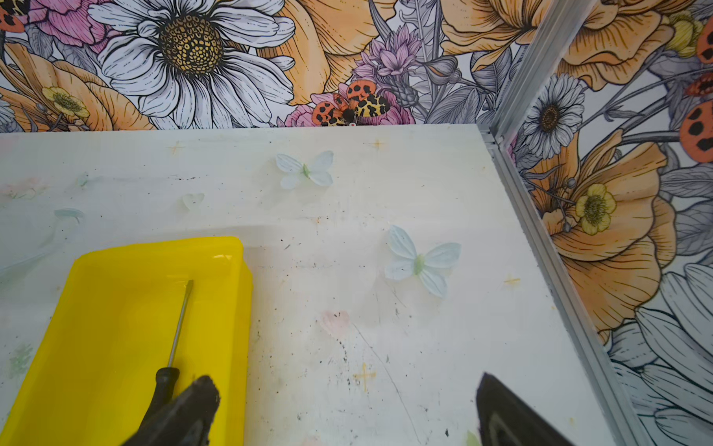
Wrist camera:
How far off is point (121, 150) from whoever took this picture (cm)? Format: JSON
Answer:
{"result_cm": 46.9}
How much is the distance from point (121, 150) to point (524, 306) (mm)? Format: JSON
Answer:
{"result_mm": 689}
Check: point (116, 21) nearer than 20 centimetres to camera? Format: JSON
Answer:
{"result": false}
